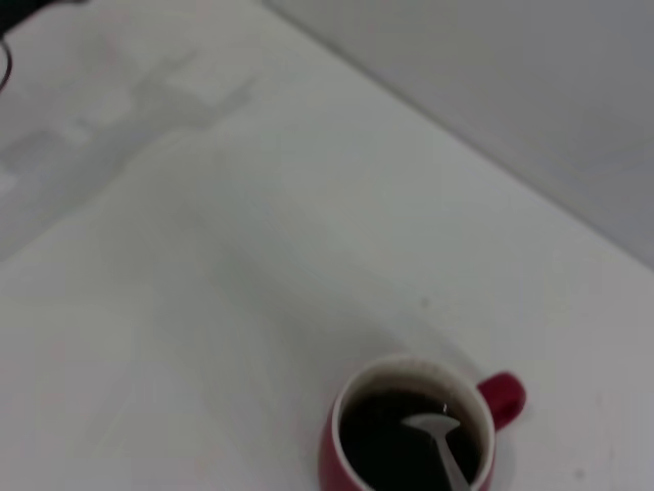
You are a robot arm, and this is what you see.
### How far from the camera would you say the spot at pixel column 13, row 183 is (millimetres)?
505 millimetres

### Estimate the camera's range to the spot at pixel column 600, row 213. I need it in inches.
18.2 inches

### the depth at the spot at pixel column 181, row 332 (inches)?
16.7 inches

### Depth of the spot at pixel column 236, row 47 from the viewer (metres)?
0.628 metres

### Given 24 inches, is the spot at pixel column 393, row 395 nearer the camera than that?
yep

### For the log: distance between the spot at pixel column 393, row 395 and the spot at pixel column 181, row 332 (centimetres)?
16.2 centimetres

